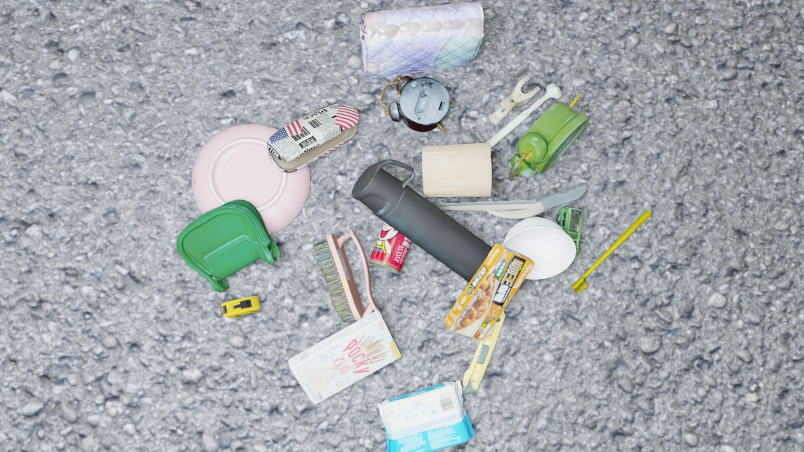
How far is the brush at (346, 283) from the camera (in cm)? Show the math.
Opposite edges: (331, 233), (363, 317)
Real span across the view ≈ 14.1 cm
Apparent span = sqrt((363 - 331)^2 + (317 - 233)^2) = 90 px
Focal length ≈ 580 px
Depth = focal length * real span / apparent span = 580 * 14.1 / 90 = 90.9 cm
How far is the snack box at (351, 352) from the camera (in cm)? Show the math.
Opposite edges: (299, 384), (390, 333)
Real span across the view ≈ 16.1 cm
Apparent span = sqrt((390 - 299)^2 + (384 - 333)^2) = 104 px
Depth = focal length * real span / apparent span = 580 * 16.1 / 104 = 89.8 cm
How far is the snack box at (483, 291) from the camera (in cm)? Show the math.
Opposite edges: (516, 252), (460, 333)
Real span across the view ≈ 15.3 cm
Apparent span = sqrt((516 - 460)^2 + (333 - 252)^2) = 98 px
Depth = focal length * real span / apparent span = 580 * 15.3 / 98 = 90.6 cm
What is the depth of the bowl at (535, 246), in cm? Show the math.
Opposite edges: (522, 220), (560, 273)
Real span across the view ≈ 10.5 cm
Apparent span = sqrt((560 - 522)^2 + (273 - 220)^2) = 65 px
Depth = focal length * real span / apparent span = 580 * 10.5 / 65 = 93.7 cm
